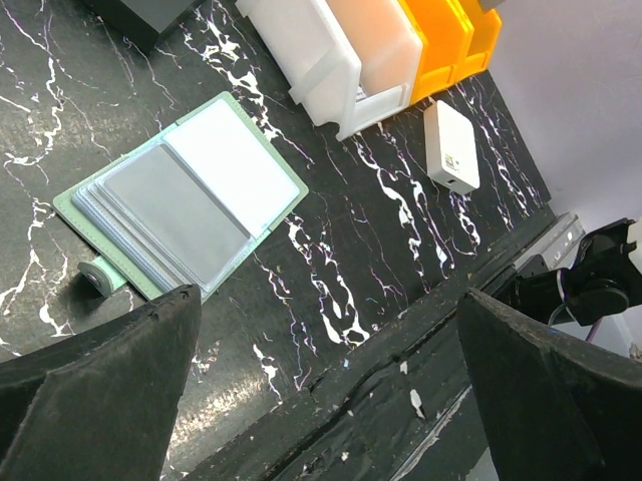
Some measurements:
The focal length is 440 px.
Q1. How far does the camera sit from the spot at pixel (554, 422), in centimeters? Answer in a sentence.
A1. Measured from the camera, the spot at pixel (554, 422) is 8.4 centimeters away.

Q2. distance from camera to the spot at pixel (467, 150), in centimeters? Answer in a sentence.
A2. The spot at pixel (467, 150) lies at roughly 52.4 centimeters from the camera.

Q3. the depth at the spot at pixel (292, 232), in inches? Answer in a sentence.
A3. Looking through the camera, the spot at pixel (292, 232) is about 13.8 inches away.

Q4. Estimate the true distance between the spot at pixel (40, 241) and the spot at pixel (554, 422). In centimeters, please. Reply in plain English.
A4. Straight-line distance, the spot at pixel (40, 241) to the spot at pixel (554, 422): 25.9 centimeters.

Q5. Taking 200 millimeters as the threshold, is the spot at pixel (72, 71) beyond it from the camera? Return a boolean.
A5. true

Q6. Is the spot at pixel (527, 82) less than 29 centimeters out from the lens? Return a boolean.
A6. false

